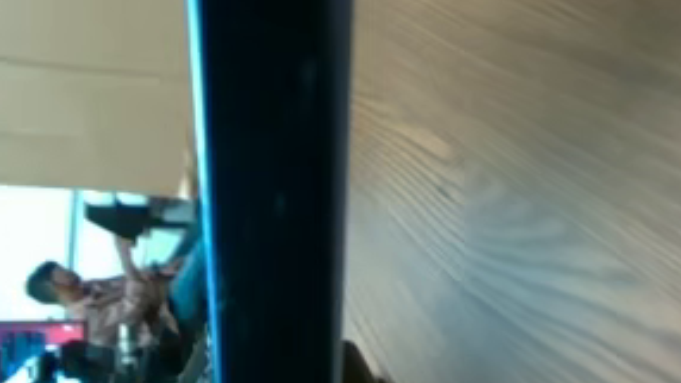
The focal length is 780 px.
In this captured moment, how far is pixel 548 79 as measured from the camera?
1.361 ft

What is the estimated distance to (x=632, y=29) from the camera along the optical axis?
35.5 centimetres

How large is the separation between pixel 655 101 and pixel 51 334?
254.0 cm

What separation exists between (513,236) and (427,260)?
0.360 feet

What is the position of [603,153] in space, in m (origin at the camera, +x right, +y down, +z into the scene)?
(0.124, -0.019, 0.373)

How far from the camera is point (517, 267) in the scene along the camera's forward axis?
440mm

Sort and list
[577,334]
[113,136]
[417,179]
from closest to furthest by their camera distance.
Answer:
1. [577,334]
2. [417,179]
3. [113,136]

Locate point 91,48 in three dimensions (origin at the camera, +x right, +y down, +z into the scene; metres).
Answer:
(-0.277, -0.159, 0.836)

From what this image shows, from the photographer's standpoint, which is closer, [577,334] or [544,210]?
[577,334]

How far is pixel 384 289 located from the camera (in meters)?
0.618

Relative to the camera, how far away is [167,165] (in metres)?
0.905

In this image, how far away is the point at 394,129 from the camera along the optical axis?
60.8cm

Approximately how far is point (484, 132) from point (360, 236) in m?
0.214

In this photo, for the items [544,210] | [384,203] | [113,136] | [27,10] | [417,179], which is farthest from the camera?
[113,136]

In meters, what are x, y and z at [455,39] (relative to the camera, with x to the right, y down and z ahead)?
(0.077, -0.103, 0.517)

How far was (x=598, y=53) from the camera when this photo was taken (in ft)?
1.236

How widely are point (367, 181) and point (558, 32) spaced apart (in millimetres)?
277

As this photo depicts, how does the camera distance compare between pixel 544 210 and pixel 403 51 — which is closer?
pixel 544 210

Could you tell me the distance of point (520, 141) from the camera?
1.449ft

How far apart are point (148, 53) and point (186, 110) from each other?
0.265ft

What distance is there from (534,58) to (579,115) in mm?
55

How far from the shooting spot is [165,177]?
90.8 centimetres
